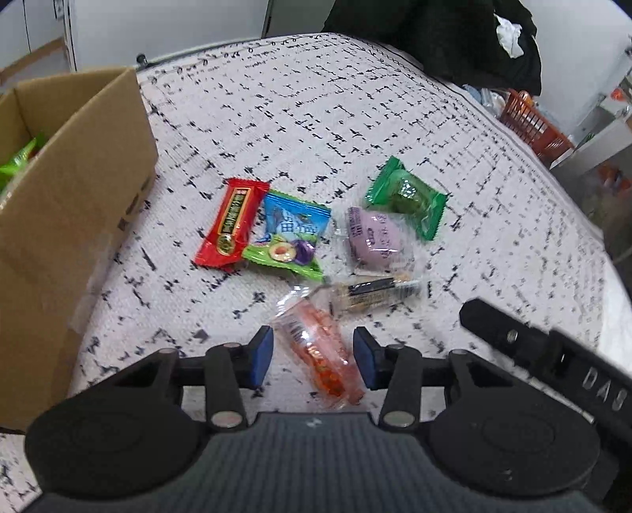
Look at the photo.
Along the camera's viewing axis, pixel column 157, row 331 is 0.150 meters out.
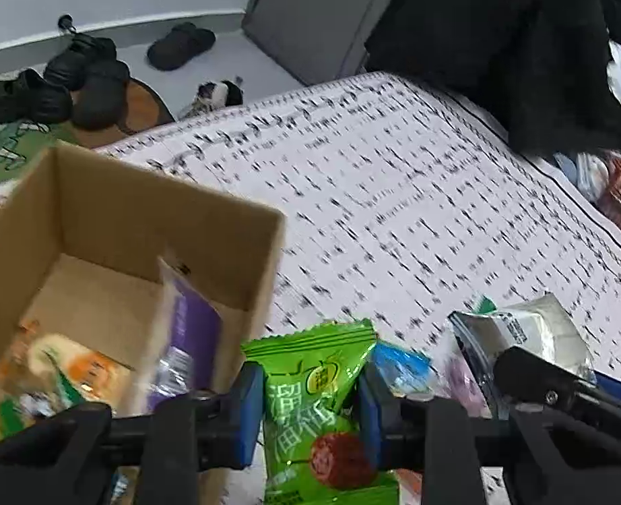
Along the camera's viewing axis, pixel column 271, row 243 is 0.286 meters out.
